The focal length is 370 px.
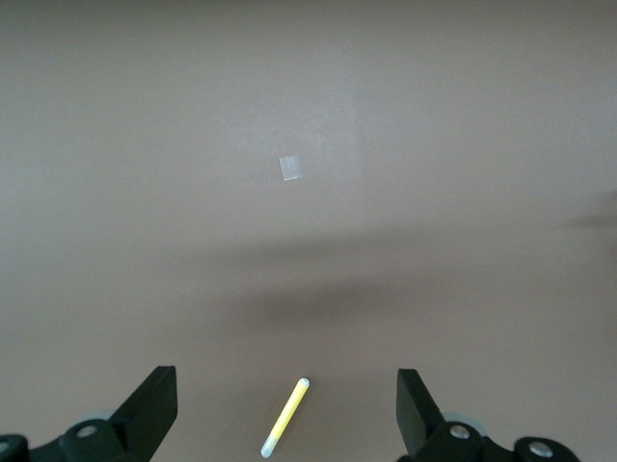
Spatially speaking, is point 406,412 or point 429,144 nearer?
point 406,412

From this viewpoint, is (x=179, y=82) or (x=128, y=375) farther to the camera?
(x=128, y=375)

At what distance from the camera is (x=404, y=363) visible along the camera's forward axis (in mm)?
529

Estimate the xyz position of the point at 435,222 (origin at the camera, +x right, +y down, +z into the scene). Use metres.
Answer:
(0.165, -0.017, 0.498)

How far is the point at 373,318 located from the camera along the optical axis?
519 mm

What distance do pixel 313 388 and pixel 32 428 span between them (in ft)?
1.38

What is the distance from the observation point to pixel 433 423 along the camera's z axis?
0.11m

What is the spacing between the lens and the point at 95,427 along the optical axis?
4.13 inches

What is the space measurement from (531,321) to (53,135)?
69.3 cm

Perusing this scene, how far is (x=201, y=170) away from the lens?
49.0 centimetres

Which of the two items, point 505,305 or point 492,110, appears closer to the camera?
point 492,110

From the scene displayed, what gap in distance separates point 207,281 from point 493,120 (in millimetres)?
433

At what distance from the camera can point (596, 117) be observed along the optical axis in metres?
0.48

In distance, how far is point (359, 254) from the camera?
1.659 ft

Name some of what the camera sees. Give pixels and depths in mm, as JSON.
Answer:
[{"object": "yellow pen", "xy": [285, 417], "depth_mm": 531}]

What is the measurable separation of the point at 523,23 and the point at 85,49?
0.55 meters

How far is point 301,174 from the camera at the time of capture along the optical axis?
1.608 feet

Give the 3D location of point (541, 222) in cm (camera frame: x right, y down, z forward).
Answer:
(30.8, -1.7, 49.7)
